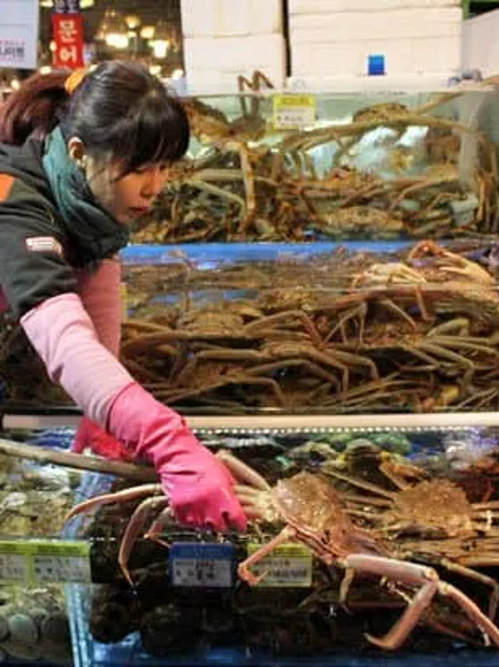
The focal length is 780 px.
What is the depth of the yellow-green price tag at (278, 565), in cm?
134.6
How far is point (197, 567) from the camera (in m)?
1.363
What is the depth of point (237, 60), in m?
2.885
